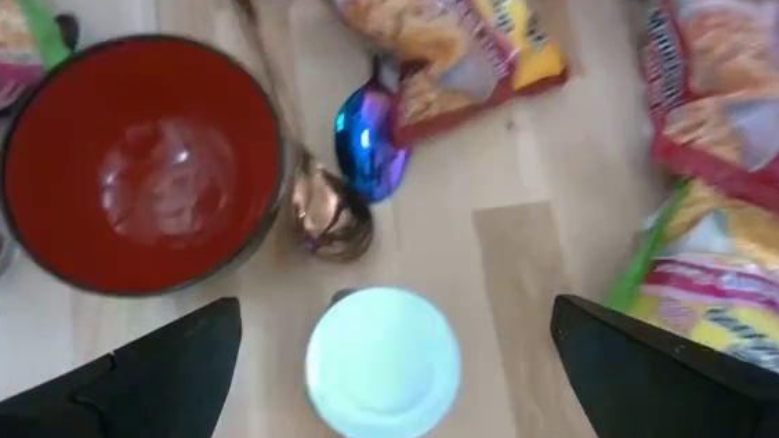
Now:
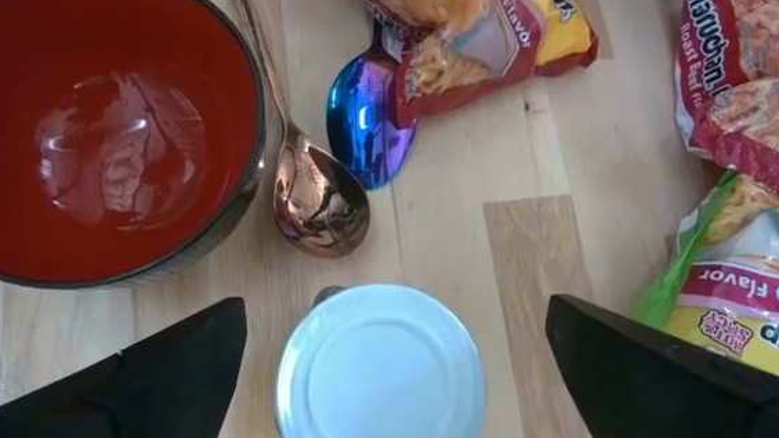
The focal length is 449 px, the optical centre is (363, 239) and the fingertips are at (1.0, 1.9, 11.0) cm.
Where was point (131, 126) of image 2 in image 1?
[175, 161]
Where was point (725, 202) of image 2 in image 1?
[681, 203]
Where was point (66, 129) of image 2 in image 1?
[122, 166]
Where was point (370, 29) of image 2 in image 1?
[369, 63]
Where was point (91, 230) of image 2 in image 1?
[147, 249]
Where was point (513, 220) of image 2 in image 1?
[499, 225]
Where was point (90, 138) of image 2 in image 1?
[141, 173]
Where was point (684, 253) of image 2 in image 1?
[646, 249]
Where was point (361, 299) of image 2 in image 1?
[368, 301]
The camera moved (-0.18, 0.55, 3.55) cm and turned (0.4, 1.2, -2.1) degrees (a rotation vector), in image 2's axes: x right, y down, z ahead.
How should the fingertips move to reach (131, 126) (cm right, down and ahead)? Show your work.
In image 1: (175, 161)
Lens distortion: small
Without the rotation = (175, 161) rotated by (-0.4, -1.2, 2.1) degrees = (167, 156)
Shift in x = 167 - 131 = 36 px
Pixels from centre = 167 - 363 = -196 px
Depth = (focal length * move right - pixels from centre * move ahead) / shift = (449 * (-0.18) - (-196) * 3.55) / 36 = (-80.82 - (-695.8)) / 36 = 614.98 / 36 = 17.1 cm
Right of the camera = (x - centre x) * depth / focal length = (131 - 363) * 17.1 / 449 = -8.8 cm
Down from the camera = (y - centre y) * depth / focal length = (126 - 239) * 17.1 / 449 = -4.3 cm
From the fingertips = (right, down, depth) - fingertips = (-8.8, -4.3, 17.1) - (1.0, 1.9, 11.0) = (-9.8, -6.2, 6.1) cm
Is that point where the fingertips would close? no
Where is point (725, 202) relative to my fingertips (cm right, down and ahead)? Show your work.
In image 1: (681, 203)
Lens distortion: small
Without the rotation = (681, 203) rotated by (-0.4, -1.2, 2.1) degrees = (668, 218)
Shift in x = 668 - 725 = -57 px
Pixels from centre = 668 - 363 = 305 px
Depth = (focal length * move right - pixels from centre * move ahead) / shift = (449 * (-0.18) - 305 * 3.55) / (-57) = (-80.82 - 1082.75) / (-57) = -1163.57 / (-57) = 20.4 cm
Right of the camera ≈ 16.7 cm
Down from the camera ≈ -1.7 cm
From the fingertips = (right, down, depth) - fingertips = (16.7, -1.7, 20.4) - (1.0, 1.9, 11.0) = (15.7, -3.6, 9.4) cm
Is that point where the fingertips would close? no
